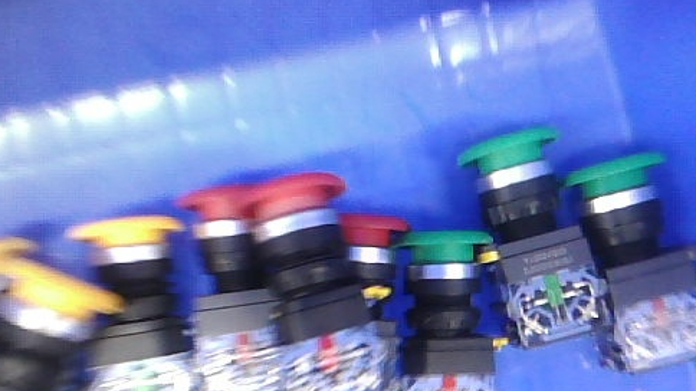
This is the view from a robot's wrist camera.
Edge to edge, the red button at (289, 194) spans 1.2 cm.
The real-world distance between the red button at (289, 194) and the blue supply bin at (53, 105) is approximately 11.4 cm.
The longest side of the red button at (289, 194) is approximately 3.3 cm.
